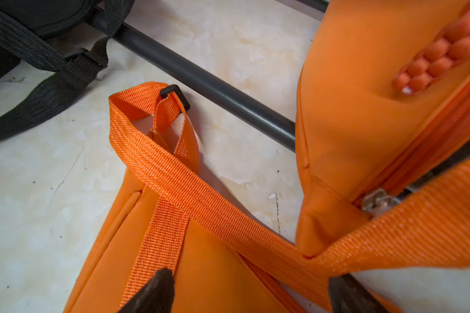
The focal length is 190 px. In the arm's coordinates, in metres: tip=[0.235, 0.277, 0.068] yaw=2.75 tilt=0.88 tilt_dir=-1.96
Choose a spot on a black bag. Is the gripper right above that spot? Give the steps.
Black bag: at (53, 96)
Going straight down, the gripper lands at: (251, 272)
Offset right in the image ≈ -0.188 m
Offset up in the image ≈ 0.136 m
Image right, in the arm's axes = (cos(yaw), sin(yaw)) = (cos(2.75), sin(2.75)) = (-0.924, 0.382)
Image up, in the arm's axes = (-sin(yaw), cos(yaw)) = (-0.382, -0.924)
Move = offset right × image right + offset up × image up = -0.188 × (-0.924, 0.382) + 0.136 × (-0.382, -0.924) = (0.122, -0.197) m
Goal = tip + move = (0.235, 0.277) + (0.122, -0.197) = (0.357, 0.080) m
Distance to move = √(0.122² + (-0.197)²) = 0.232 m
Lined up (within 0.02 m)? 0.232 ≥ 0.02, so no
